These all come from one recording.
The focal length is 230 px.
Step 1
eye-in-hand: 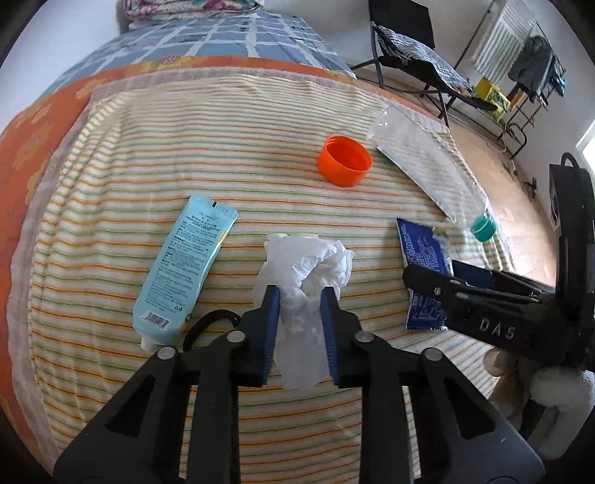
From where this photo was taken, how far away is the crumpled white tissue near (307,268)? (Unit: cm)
12.0 centimeters

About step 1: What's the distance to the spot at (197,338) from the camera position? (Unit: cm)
11.3 centimeters

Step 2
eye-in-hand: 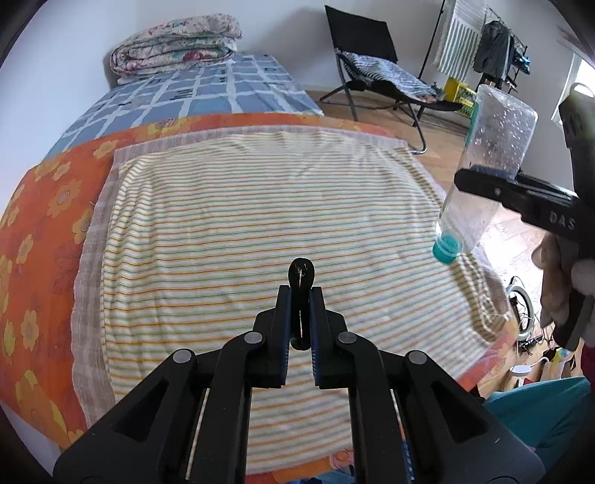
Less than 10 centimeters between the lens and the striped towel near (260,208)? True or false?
False

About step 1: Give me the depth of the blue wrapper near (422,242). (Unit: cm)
18.0 centimeters

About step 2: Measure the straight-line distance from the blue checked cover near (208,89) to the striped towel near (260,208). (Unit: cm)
65.7 centimeters

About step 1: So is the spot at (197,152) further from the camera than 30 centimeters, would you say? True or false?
False

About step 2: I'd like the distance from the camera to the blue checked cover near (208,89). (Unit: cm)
64.6 centimeters

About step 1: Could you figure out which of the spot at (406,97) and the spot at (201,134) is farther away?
The spot at (406,97)

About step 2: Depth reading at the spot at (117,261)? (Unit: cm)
20.3 centimeters

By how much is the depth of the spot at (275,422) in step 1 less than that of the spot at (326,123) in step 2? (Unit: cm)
41.3 centimeters

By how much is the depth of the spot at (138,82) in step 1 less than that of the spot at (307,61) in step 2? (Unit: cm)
116.1 centimeters

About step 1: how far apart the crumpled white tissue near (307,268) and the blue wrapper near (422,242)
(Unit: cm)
12.0 centimeters

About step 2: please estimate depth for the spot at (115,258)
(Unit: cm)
20.5 centimeters

